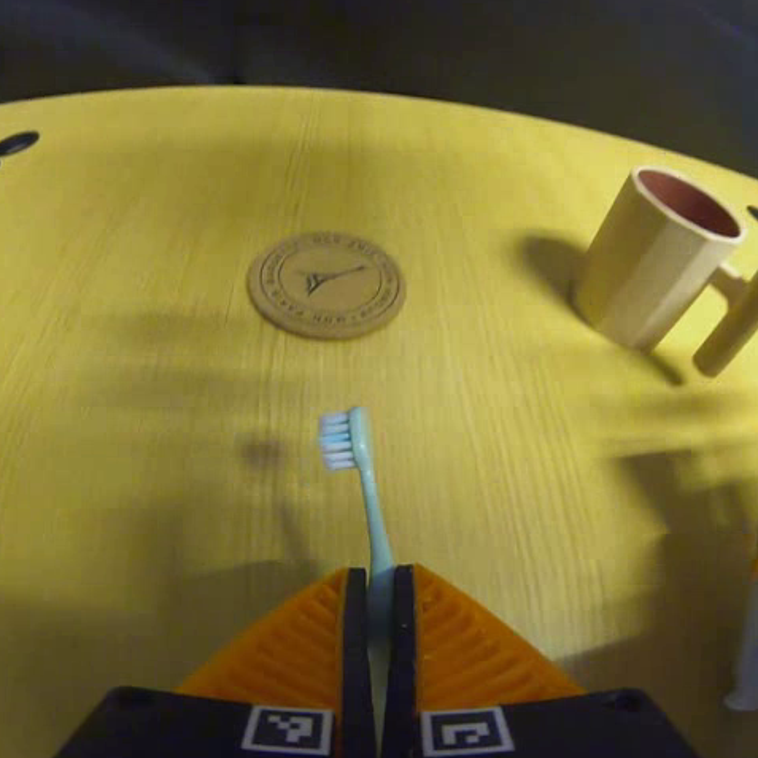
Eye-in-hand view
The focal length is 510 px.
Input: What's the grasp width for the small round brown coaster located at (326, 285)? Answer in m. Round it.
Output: 0.09 metres
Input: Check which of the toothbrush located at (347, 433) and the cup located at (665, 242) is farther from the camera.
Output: The cup is farther.
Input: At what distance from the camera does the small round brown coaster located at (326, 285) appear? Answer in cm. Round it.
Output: It's roughly 29 centimetres from the lens.
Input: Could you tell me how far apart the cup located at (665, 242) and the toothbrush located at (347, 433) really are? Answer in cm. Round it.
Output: 20 centimetres
